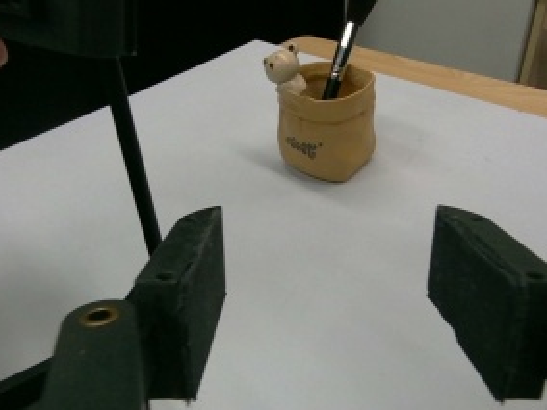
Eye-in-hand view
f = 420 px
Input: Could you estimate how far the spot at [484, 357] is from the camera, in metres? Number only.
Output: 0.079
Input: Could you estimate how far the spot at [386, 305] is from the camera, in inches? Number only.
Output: 10.0
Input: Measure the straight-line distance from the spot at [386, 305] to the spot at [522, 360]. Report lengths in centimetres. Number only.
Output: 18.8
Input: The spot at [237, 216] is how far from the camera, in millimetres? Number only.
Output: 339
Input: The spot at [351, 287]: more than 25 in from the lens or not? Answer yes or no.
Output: No.
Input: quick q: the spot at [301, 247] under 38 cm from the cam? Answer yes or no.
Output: Yes.
